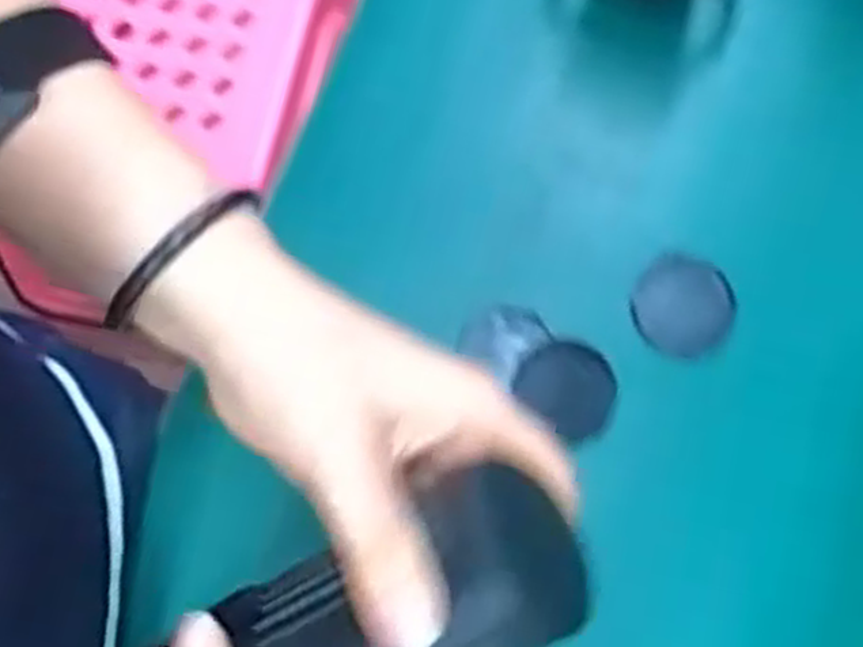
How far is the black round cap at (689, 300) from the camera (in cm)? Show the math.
Endpoints: (628, 307), (737, 307)
Actual span ≈ 5.3 cm
Apparent span = 737 - 628 = 109 px
Focal length ≈ 1090 px
Distance from the camera = focal length · actual span / apparent span = 1090 · 5.3 / 109 = 53.0 cm
